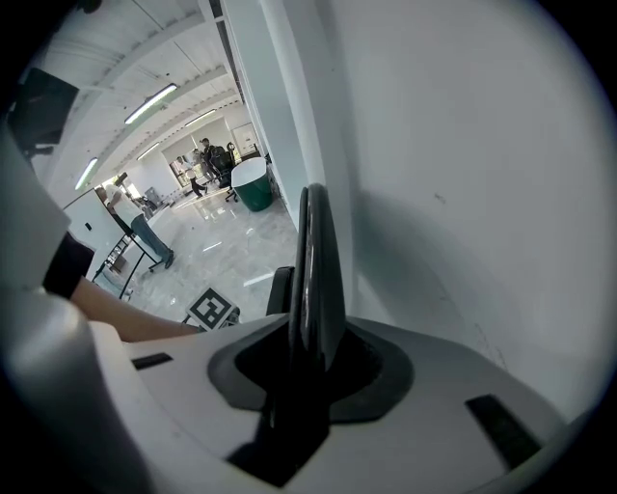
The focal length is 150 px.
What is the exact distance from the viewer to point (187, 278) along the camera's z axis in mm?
1543

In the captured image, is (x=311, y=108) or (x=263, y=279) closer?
(x=311, y=108)

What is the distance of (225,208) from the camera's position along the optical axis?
2.81m

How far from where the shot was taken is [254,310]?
1084 mm

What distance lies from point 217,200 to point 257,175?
210.8 centimetres

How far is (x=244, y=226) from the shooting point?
6.756ft

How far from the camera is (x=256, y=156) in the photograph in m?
3.10

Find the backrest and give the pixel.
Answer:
(315, 261)

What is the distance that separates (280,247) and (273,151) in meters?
0.96

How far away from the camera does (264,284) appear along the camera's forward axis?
1250 mm

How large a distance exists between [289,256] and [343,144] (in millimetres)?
1312

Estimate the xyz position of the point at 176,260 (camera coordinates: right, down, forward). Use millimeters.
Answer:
(-2160, 291, 1893)

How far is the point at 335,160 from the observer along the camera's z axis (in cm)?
17.3

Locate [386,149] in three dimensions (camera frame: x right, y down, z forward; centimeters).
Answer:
(6.9, -8.5, 10.9)

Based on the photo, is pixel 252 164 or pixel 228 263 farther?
pixel 252 164

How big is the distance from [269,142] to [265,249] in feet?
3.54

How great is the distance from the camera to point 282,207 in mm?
2173

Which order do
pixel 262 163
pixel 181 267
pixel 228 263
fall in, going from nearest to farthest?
pixel 228 263, pixel 181 267, pixel 262 163
